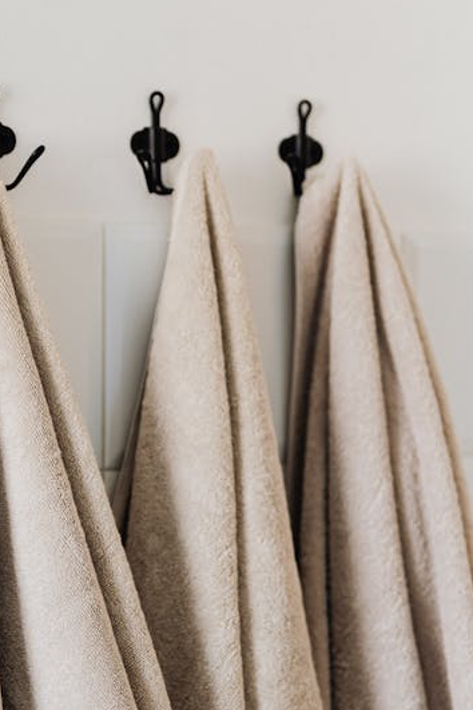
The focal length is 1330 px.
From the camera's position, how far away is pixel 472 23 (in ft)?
3.74

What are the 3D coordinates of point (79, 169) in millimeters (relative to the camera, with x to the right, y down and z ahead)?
(-114, -134, 972)

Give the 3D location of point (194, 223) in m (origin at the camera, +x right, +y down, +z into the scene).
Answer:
(-0.03, -0.09, 0.95)

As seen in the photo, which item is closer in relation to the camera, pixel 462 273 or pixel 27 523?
pixel 27 523

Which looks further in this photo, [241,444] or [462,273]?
[462,273]

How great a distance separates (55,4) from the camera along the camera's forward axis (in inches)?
38.0

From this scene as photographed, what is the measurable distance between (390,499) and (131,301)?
0.24m

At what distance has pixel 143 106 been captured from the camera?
0.99 meters

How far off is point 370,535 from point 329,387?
0.38 feet

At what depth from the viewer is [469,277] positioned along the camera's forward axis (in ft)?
3.72

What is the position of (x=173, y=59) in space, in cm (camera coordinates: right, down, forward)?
(-5, -22, 101)

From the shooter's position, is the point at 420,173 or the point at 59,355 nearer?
the point at 59,355

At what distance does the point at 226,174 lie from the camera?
3.37ft

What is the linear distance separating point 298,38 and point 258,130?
0.08 metres

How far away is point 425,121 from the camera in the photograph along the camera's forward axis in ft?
3.66

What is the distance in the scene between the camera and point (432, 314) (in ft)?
3.64

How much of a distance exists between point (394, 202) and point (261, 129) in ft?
0.43

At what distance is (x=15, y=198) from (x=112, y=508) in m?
0.23

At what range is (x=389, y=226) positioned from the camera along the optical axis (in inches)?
42.4

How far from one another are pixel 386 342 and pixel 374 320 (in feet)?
0.07

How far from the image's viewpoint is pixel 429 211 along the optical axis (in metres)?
1.12
